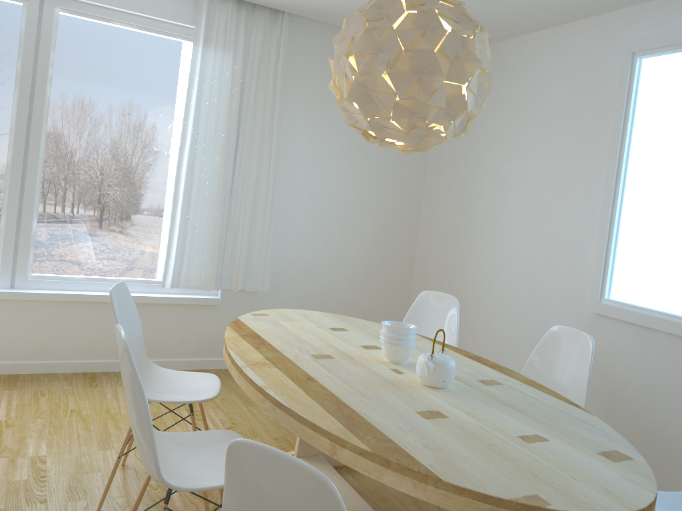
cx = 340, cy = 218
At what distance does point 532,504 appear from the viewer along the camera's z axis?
1368 mm

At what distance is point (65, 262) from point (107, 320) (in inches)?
19.0

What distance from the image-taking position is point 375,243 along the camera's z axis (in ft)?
16.3

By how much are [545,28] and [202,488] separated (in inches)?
141

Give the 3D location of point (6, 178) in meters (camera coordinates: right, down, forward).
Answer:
(-2.15, -0.25, 3.78)

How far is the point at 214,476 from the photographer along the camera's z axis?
6.13 feet

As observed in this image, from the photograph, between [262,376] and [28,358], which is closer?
[262,376]

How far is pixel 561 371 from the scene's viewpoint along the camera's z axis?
9.15 ft

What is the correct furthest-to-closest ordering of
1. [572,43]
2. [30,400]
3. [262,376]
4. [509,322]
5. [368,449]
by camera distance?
[509,322] → [572,43] → [30,400] → [262,376] → [368,449]

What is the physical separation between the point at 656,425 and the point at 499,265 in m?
1.46

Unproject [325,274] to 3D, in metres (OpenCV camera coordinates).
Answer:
(-0.13, 0.46, 4.78)

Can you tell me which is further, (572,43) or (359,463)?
(572,43)

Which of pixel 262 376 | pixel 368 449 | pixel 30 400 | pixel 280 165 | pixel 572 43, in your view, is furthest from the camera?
pixel 280 165

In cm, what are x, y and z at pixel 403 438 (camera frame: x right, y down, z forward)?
(18, 62, 167)

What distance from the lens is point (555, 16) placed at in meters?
3.76

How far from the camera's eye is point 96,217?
13.3 feet

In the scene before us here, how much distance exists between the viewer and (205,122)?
4.15 m

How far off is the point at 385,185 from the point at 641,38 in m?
2.22

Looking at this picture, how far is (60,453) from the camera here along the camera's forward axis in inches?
112

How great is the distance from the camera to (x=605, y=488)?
1.50 m

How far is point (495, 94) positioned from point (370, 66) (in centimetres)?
263

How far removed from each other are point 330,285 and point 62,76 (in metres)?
2.47

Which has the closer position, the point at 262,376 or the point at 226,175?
the point at 262,376
